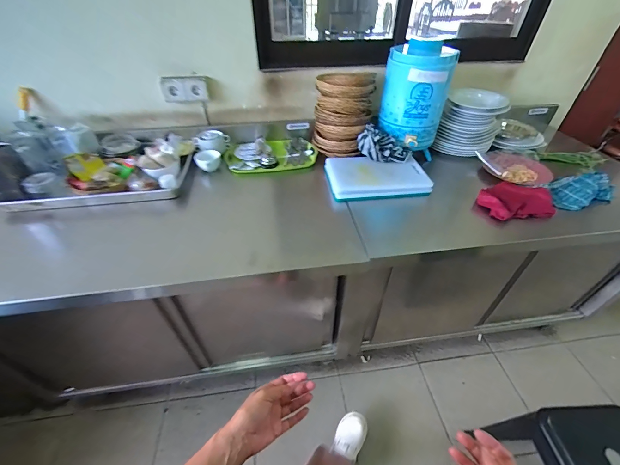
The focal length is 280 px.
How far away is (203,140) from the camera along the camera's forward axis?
1.146 meters

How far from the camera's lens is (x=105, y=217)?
1030 mm

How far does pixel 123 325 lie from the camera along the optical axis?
1471mm

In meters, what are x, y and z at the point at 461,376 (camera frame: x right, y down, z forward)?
(0.691, 0.657, 1.278)

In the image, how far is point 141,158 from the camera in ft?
3.307

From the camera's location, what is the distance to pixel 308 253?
4.681 feet

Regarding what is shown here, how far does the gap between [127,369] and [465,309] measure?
5.924 ft

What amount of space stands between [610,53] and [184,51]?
5.987 ft

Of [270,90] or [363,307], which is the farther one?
[270,90]

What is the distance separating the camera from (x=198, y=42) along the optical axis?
3.809 feet

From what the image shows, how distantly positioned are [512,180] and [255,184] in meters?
1.000

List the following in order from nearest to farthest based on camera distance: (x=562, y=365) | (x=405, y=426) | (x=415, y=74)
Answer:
1. (x=415, y=74)
2. (x=405, y=426)
3. (x=562, y=365)

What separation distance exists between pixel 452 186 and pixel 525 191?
26.7cm

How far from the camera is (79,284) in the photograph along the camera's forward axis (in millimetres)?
1244

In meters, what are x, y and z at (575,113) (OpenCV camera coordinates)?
(1.302, -0.586, 1.378)

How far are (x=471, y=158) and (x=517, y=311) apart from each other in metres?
0.698

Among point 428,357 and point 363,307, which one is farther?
point 428,357

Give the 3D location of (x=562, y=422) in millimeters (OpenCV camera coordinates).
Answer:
(736, 553, 819)

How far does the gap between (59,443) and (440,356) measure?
171.4 cm

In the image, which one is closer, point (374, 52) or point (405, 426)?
point (405, 426)

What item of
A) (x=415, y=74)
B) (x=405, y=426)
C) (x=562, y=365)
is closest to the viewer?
(x=415, y=74)

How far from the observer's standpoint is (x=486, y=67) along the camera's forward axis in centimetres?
126.5

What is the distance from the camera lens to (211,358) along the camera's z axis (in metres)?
1.071
